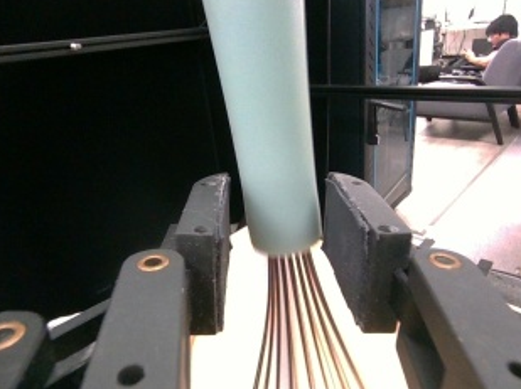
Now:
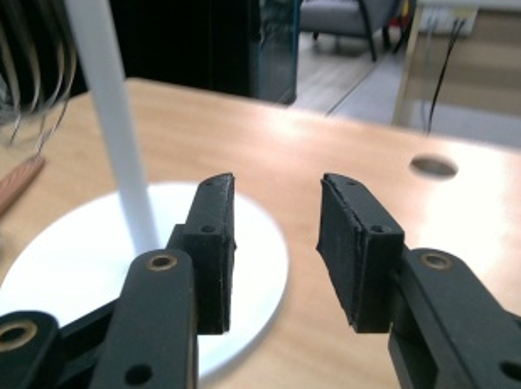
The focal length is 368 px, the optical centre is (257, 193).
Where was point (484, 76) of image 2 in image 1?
out of view
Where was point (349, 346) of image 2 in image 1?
out of view
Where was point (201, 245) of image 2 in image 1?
on the gripper
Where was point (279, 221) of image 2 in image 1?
out of view
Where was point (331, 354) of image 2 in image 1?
out of view
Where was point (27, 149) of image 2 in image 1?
hidden
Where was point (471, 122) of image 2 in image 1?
out of view
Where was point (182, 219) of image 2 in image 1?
out of view
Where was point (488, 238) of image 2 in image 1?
out of view
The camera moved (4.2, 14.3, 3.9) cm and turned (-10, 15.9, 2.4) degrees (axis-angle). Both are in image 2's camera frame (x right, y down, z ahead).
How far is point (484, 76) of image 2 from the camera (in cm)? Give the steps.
Same point in image 1: out of view, so can't triangulate
Depth by eye ~ 133.2 cm
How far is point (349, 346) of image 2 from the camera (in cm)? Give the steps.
Same point in image 1: out of view, so can't triangulate
Depth by eye ~ 23.2 cm
